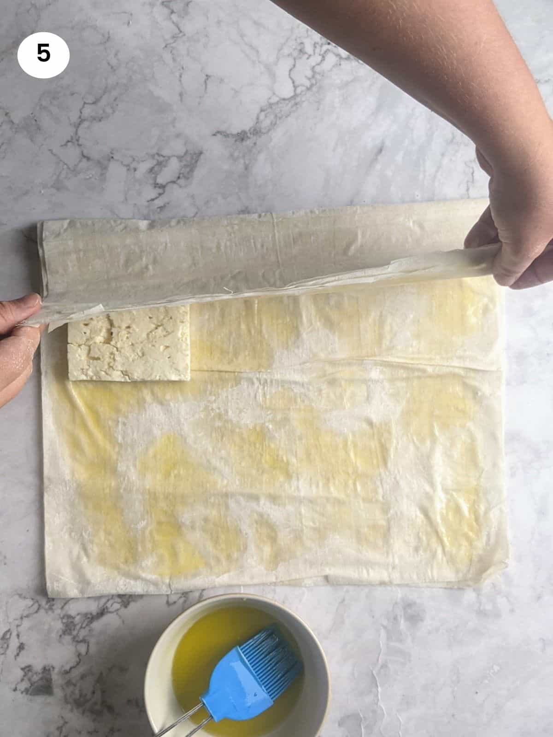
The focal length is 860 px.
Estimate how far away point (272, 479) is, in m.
0.659
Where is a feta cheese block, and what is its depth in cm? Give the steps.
Position in the image: (132, 346)
Edges: (67, 352), (190, 340)
Size in the image = √((190 − 67)² + (352 − 340)²) = 124 px
Actual size ≈ 9.3 cm
Distance from the camera = focal length × actual size / size in the image = 860 × 9.3 / 124 = 64.5 cm
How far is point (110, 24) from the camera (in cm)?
68.0
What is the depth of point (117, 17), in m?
0.680
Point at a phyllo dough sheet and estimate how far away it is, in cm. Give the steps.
Position in the image: (286, 450)
Edges: (46, 498), (500, 402)
Size in the image = √((500 − 46)² + (498 − 402)²) = 464 px
Actual size ≈ 35.5 cm
Distance from the camera = focal length × actual size / size in the image = 860 × 35.5 / 464 = 65.8 cm
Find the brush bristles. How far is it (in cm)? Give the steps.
Position in the image: (271, 661)
Edges: (259, 632), (284, 691)
Size in the image = √((284 − 259)² + (691 − 632)²) = 64 px
Actual size ≈ 4.7 cm
Distance from the camera = focal length × actual size / size in the image = 860 × 4.7 / 64 = 63.2 cm
